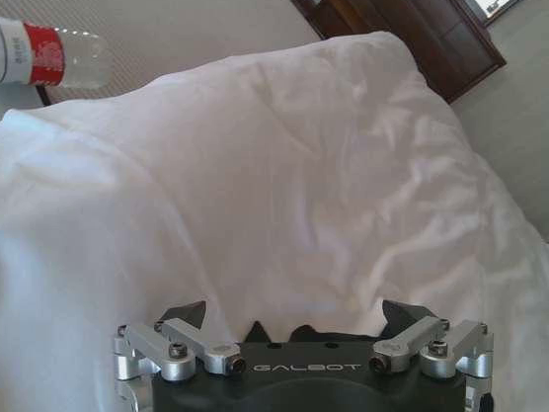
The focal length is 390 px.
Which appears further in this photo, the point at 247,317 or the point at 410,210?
the point at 410,210

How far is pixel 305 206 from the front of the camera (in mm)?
365

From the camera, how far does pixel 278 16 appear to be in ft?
3.970

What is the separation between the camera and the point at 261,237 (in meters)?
0.294

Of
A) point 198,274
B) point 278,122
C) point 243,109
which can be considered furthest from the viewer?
point 278,122

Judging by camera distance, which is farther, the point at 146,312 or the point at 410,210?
the point at 410,210

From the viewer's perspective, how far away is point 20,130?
0.217m

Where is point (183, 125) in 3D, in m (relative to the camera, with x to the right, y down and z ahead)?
(-0.062, -0.054, 0.265)

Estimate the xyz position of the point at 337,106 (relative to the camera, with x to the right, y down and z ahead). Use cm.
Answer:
(8.3, -13.1, 52.1)

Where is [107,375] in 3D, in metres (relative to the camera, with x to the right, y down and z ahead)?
(-0.073, 0.074, 0.165)

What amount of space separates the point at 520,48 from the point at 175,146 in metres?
3.366

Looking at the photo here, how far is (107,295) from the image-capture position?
0.173 metres

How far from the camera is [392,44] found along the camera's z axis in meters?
1.167

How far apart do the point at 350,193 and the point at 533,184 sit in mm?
3359

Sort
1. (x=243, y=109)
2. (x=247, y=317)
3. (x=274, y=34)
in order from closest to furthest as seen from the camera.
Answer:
(x=247, y=317)
(x=243, y=109)
(x=274, y=34)

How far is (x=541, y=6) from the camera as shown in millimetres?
2706

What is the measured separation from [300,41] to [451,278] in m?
0.948

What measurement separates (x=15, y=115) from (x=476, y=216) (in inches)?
31.79

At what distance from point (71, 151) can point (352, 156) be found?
15.15 inches

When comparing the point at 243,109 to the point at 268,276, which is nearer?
the point at 268,276

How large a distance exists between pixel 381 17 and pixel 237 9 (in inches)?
78.97

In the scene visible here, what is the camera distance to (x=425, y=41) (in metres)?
2.623

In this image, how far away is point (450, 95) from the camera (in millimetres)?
2704
